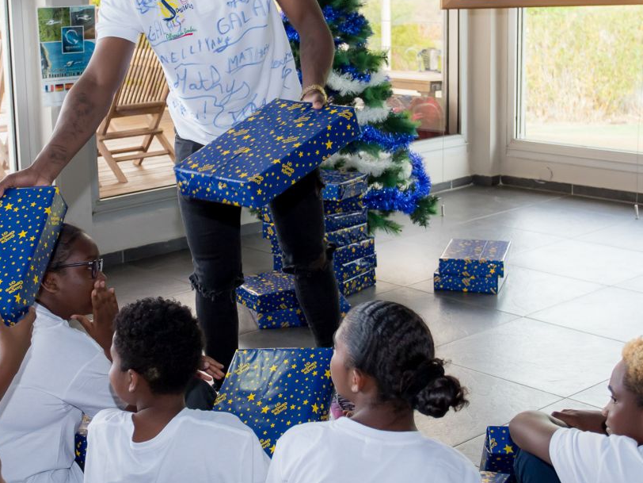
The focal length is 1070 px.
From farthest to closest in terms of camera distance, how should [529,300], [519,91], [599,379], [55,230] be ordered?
[519,91], [529,300], [599,379], [55,230]

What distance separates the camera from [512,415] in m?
3.82

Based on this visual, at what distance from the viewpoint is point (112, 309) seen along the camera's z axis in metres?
2.96

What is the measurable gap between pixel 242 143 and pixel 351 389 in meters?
0.90

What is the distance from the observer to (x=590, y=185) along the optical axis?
736 cm

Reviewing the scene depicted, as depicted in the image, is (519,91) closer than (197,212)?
No

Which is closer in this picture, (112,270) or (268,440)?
(268,440)

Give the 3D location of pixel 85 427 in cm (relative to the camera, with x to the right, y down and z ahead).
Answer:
(-68, 53, 306)

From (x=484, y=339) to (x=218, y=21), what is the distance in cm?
212

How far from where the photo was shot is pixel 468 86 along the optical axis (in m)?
7.80

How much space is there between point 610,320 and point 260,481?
2.93 meters

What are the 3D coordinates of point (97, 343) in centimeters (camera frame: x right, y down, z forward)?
(-56, 26, 266)

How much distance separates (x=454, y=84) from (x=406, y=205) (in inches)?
93.8

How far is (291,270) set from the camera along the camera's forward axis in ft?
11.0

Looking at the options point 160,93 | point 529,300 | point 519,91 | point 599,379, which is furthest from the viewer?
point 519,91

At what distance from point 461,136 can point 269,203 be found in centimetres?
507

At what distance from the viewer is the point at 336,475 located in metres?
1.98

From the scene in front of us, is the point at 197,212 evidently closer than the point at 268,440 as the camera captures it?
No

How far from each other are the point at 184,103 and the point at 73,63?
242cm

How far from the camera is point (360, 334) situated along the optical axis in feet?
6.93

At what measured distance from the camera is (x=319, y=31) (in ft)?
9.90

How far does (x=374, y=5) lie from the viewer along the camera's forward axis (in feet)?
23.6

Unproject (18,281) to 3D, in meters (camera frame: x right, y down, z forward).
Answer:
(-0.63, 0.09, 2.20)
